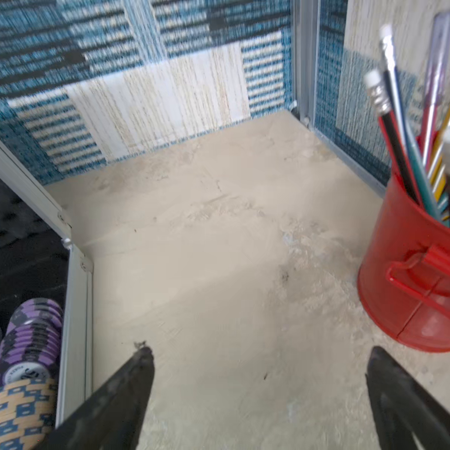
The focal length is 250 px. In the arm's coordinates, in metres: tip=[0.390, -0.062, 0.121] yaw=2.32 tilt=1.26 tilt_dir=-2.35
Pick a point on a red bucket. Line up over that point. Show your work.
Red bucket: at (431, 281)
Where the gripper would land: (281, 426)
Gap right in the image ≈ 0.090 m
Gap up in the image ≈ 0.046 m
Image right, in the arm's axes = (cos(yaw), sin(yaw)) = (cos(2.32), sin(2.32)) = (-0.681, 0.732)
Image up, in the arm's axes = (-sin(yaw), cos(yaw)) = (-0.732, -0.681)
Move = gap right × image right + gap up × image up = 0.090 × (-0.681, 0.732) + 0.046 × (-0.732, -0.681) = (-0.095, 0.035) m
New position = tip + move = (0.390, -0.062) + (-0.095, 0.035) = (0.295, -0.027) m
Distance to move = √((-0.095)² + 0.035²) = 0.101 m
Lined up before the move (within 0.02 m)? 0.101 ≥ 0.02, so no
